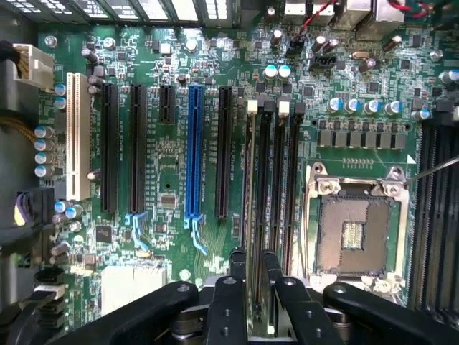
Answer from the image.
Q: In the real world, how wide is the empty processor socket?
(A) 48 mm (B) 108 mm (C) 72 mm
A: A
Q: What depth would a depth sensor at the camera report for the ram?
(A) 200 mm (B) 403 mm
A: A
